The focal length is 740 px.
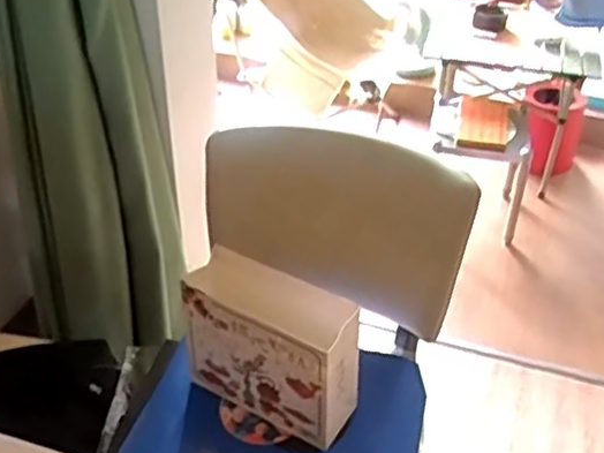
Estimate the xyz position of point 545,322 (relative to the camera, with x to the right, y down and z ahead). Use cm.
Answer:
(68.8, 27.0, 206.9)

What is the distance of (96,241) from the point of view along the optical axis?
5.076 feet

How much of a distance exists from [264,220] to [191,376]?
28.2 centimetres

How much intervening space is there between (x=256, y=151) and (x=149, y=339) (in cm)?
61.8

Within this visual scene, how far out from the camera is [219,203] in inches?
49.43

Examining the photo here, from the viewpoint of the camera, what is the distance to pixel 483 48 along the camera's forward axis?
2231mm

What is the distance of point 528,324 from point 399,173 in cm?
112.9

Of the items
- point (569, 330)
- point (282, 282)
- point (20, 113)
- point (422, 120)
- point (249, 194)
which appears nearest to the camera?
point (282, 282)

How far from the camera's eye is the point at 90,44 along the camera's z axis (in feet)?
4.385

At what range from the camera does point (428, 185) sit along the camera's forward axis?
111.1 cm

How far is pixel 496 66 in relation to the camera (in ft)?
7.371

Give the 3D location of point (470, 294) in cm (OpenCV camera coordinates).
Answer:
(48.0, 19.4, 209.0)

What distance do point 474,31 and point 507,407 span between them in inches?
48.74

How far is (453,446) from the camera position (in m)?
1.638

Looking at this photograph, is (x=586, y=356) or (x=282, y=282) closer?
(x=282, y=282)

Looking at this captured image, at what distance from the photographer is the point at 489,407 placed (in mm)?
1734

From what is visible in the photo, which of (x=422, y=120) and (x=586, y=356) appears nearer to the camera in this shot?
(x=586, y=356)

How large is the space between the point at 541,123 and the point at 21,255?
1.486 m

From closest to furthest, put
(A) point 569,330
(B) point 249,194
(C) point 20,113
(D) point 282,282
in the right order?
(D) point 282,282
(B) point 249,194
(C) point 20,113
(A) point 569,330

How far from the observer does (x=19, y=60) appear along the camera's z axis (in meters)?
1.362

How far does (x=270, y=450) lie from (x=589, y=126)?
5.864ft

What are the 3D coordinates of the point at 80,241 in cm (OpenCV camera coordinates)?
(-46.4, 3.2, 155.2)

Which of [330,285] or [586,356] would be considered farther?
[586,356]
